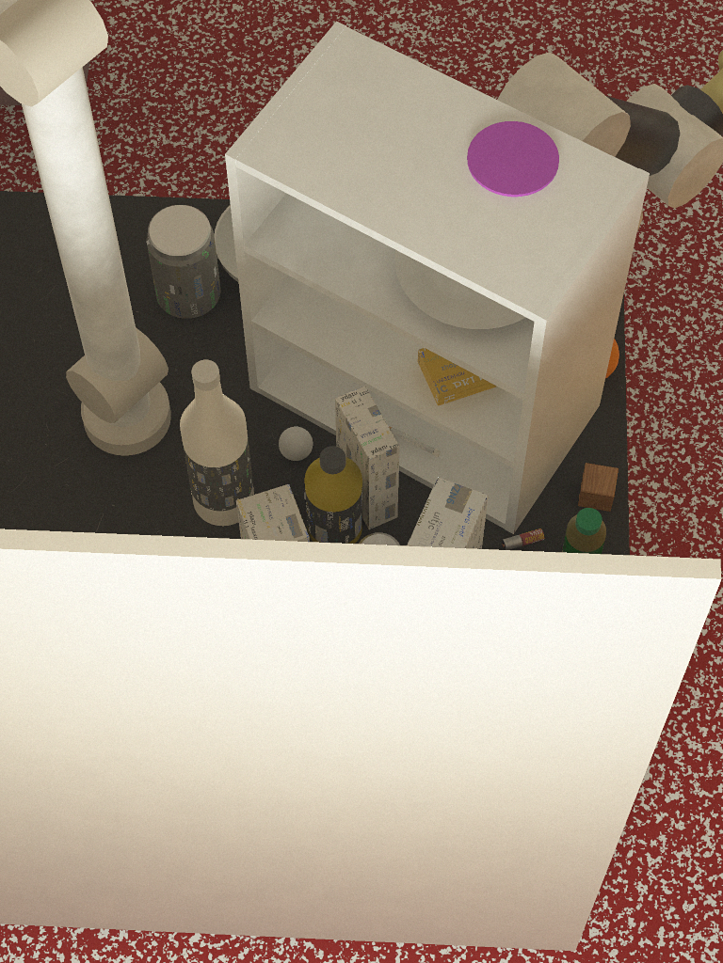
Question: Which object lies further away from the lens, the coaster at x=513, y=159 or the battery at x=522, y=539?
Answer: the battery

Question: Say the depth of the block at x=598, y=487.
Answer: 2.27 m

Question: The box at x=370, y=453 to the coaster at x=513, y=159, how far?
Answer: 0.38 m

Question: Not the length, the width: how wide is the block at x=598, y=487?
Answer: 0.04 m

